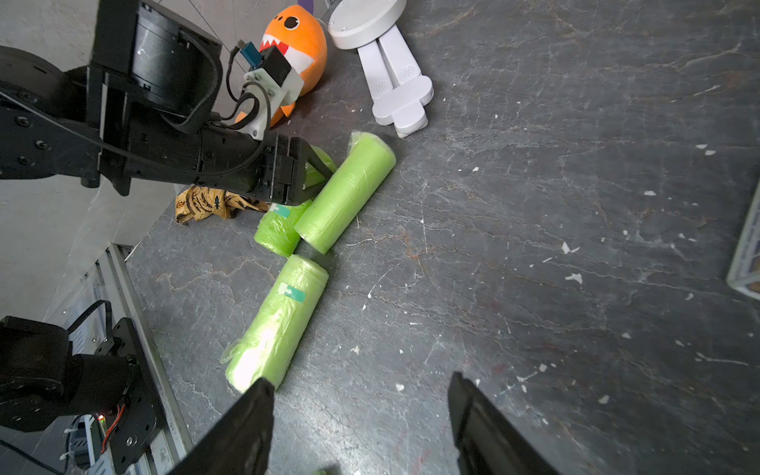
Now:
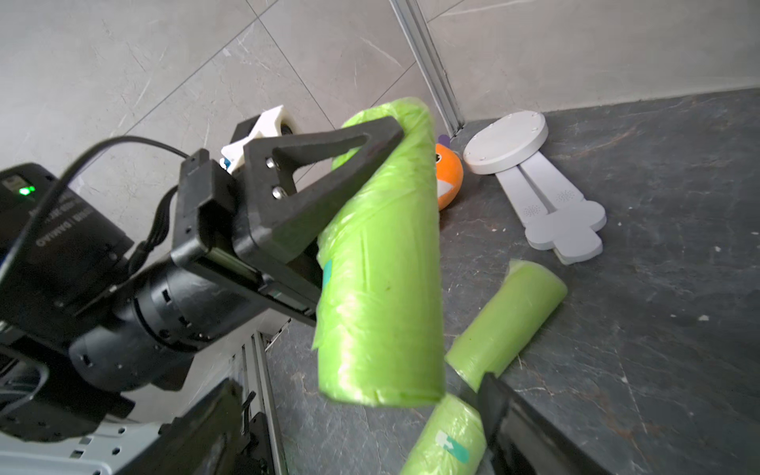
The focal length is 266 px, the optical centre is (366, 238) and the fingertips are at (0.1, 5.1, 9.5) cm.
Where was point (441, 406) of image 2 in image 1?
[286, 264]
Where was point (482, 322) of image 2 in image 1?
[326, 192]
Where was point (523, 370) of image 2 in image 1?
[359, 229]
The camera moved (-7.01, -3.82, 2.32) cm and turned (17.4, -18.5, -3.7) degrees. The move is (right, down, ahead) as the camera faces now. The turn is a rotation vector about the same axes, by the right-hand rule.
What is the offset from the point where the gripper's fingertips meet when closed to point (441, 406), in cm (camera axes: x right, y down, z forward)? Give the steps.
In image 1: (286, 264)
Lens distortion: small
With the camera's turn undone = (286, 264) rotated by (-17.4, 18.5, 3.7) degrees = (368, 345)
Parallax in x = 368 - 441 = -73 px
Pixels from centre = 368 - 366 = 2 px
Depth = (focal length * move right - pixels from centre * move ahead) / parallax = (266 * (-7.01) - 2 * 2.32) / (-73) = (-1864.66 - 4.64) / (-73) = -1869.3 / (-73) = 25.6 cm
Right of the camera ~ 7.3 cm
Down from the camera ~ 15.2 cm
Offset = (right, down, depth) - fingertips = (7.3, 15.2, 25.6) - (0.1, 5.1, 9.5) = (7.2, 10.1, 16.1) cm
Between the fingers? no
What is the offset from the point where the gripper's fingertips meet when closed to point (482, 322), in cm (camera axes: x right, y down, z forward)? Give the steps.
In image 1: (326, 192)
Lens distortion: small
With the camera's turn undone = (326, 192) rotated by (-17.4, 18.5, 3.7) degrees = (414, 274)
Parallax in x = 414 - 482 = -68 px
Pixels from centre = 414 - 366 = 48 px
Depth = (focal length * move right - pixels from centre * move ahead) / parallax = (266 * (-7.01) - 48 * 2.32) / (-68) = (-1864.66 - 111.36) / (-68) = -1976.02 / (-68) = 29.1 cm
Right of the camera ~ 12.8 cm
Down from the camera ~ 8.6 cm
Offset = (right, down, depth) - fingertips = (12.8, 8.6, 29.1) - (0.1, 5.1, 9.5) = (12.7, 3.5, 19.6) cm
Between the fingers? no
